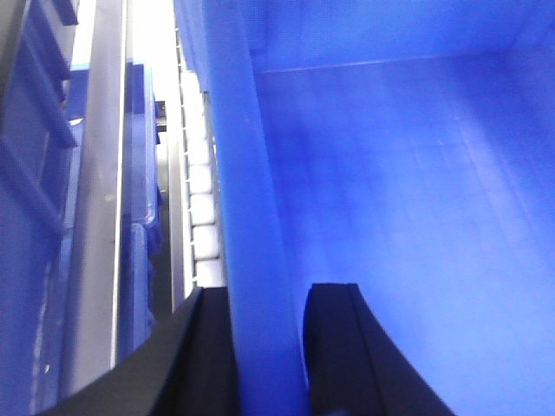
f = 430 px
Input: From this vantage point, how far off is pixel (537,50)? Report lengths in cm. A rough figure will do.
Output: 37 cm or so.
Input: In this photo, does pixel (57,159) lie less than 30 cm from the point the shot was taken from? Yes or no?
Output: No.
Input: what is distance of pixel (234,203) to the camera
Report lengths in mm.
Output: Close to 115 mm.
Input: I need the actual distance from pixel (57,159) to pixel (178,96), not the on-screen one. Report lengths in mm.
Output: It comes to 132 mm.
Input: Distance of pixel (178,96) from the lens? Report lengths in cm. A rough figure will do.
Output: I'd say 45 cm.
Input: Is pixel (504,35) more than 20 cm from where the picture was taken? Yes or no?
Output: Yes.
